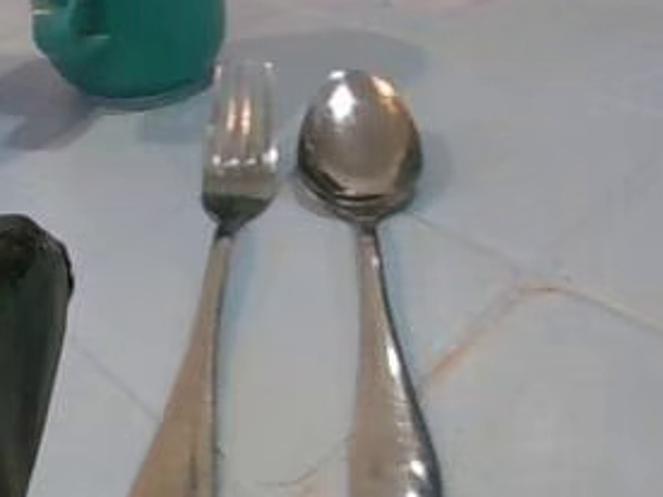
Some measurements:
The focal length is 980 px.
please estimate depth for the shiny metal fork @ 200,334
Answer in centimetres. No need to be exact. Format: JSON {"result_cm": 25}
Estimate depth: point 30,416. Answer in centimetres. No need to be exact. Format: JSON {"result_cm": 9}
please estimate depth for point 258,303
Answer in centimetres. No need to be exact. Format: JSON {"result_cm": 26}
